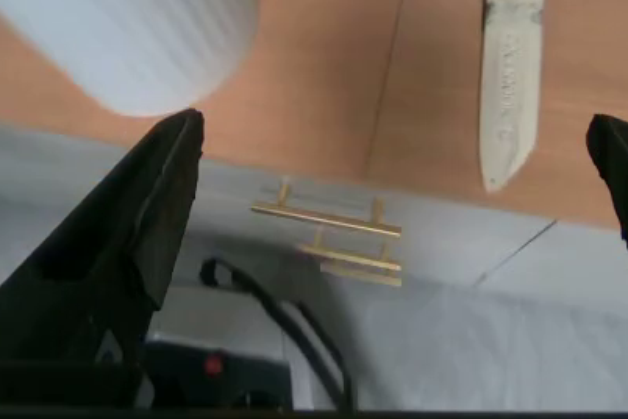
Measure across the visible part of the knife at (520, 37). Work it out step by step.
True size ≈ 4.3 cm
Endpoints: (483, 34), (542, 39)
Size in the image = √((542 - 483)² + (39 - 34)²) = 59 px
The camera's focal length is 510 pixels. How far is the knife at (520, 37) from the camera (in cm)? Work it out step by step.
Distance from the camera = focal length · true size / size in the image = 510 · 4.3 / 59 = 37.2 cm
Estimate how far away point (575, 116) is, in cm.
36.1
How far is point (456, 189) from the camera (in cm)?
34.5
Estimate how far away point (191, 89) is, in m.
0.367
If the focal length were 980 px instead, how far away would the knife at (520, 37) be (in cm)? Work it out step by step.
Distance from the camera = focal length · true size / size in the image = 980 · 4.3 / 59 = 71.4 cm
